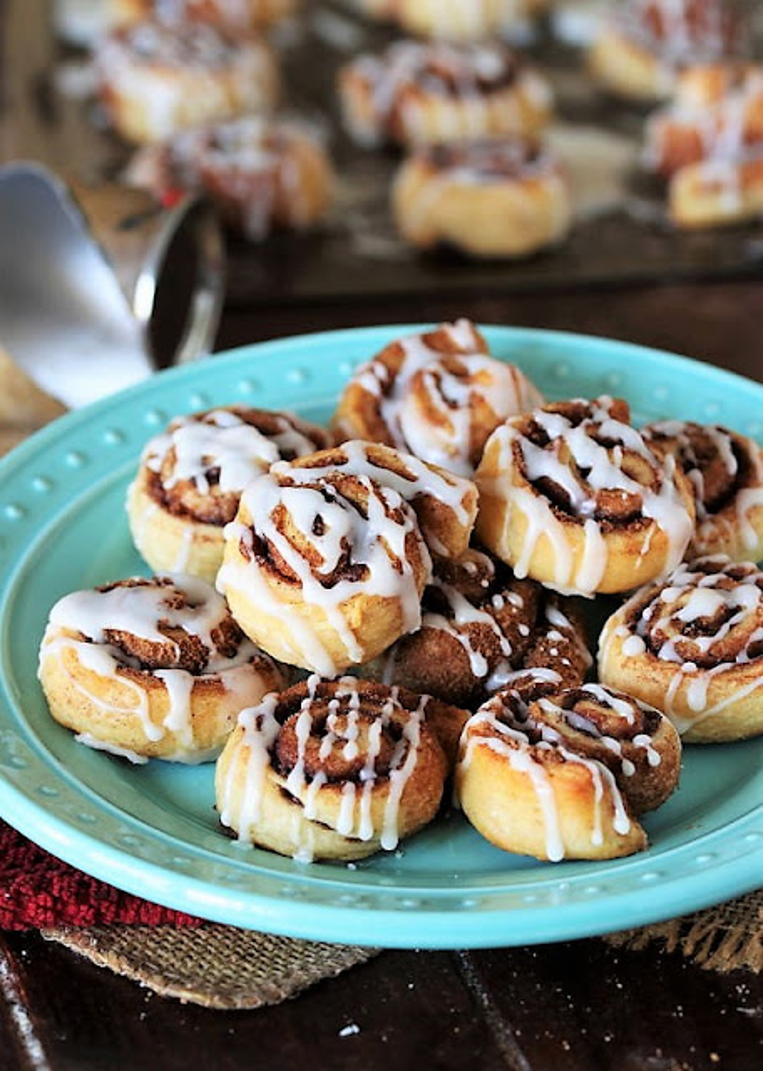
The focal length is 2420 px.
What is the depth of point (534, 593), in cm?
52.5
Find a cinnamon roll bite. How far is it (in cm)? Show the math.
Pixel: (342, 553)
Edge pixels: (241, 623), (452, 476)
Size in pixels = sqrt((452 - 241)^2 + (623 - 476)^2) = 257 px
True size ≈ 5.2 cm
Distance = focal length * true size / size in pixels = 2420 * 5.2 / 257 = 49.0 cm
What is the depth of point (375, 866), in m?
0.471
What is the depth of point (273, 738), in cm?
47.6
